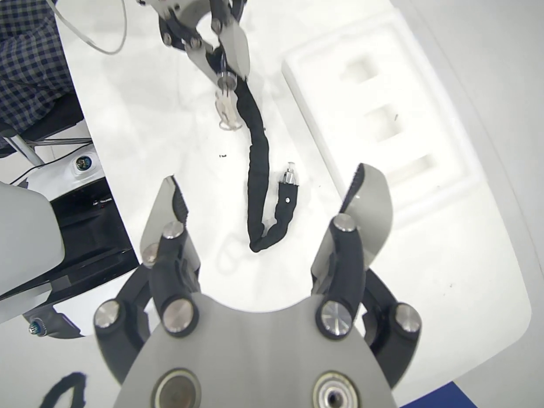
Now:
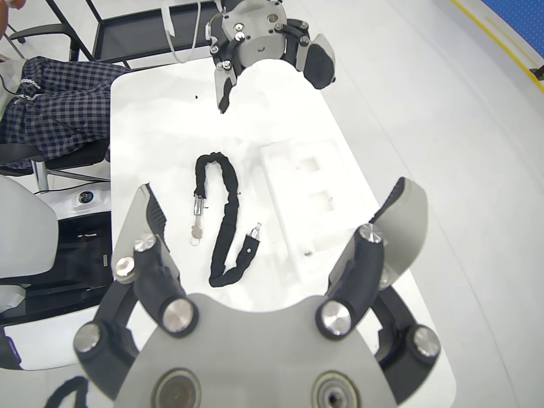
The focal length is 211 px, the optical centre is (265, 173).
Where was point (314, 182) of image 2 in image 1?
[370, 95]
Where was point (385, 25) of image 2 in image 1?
out of view
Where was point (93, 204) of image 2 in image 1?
[94, 169]
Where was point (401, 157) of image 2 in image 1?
[443, 51]
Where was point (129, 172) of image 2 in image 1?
[111, 125]
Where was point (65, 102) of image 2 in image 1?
[10, 53]
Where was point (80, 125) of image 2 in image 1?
[39, 78]
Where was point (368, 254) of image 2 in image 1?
on the gripper
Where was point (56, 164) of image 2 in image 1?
[35, 133]
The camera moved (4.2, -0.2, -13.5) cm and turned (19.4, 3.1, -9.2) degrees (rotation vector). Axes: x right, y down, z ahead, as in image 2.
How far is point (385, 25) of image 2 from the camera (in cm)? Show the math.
Same point in image 1: out of view, so can't triangulate
Estimated depth ≈ 175.8 cm
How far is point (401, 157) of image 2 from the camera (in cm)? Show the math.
Same point in image 1: (443, 51)
Lens distortion: too large to triangulate
Estimated depth ≈ 124.3 cm
